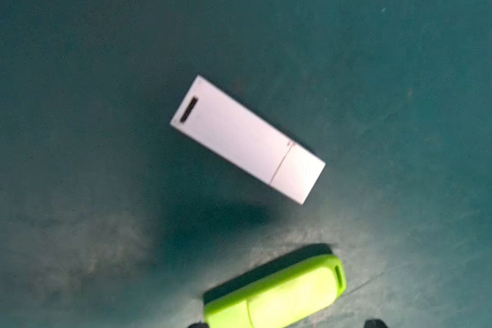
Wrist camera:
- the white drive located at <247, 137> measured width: 18 mm
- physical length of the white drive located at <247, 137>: 57 mm
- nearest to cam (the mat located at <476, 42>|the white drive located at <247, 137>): the white drive
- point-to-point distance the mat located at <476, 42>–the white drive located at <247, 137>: 109 mm
